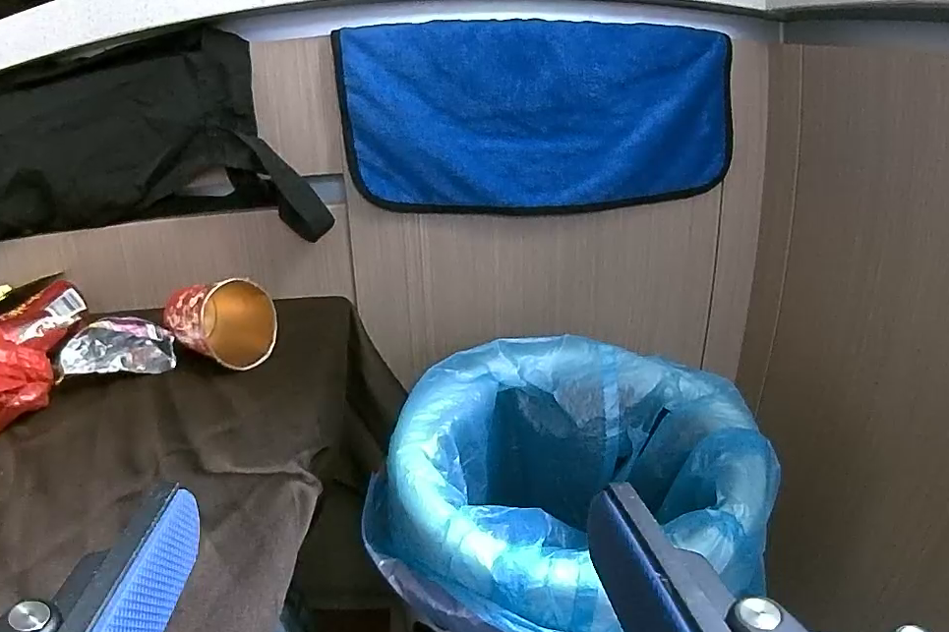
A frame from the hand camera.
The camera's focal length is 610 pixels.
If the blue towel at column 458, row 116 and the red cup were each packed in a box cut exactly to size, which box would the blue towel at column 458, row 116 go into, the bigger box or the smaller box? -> the bigger box
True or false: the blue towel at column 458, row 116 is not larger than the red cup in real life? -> false
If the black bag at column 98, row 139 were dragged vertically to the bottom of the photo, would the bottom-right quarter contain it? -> no
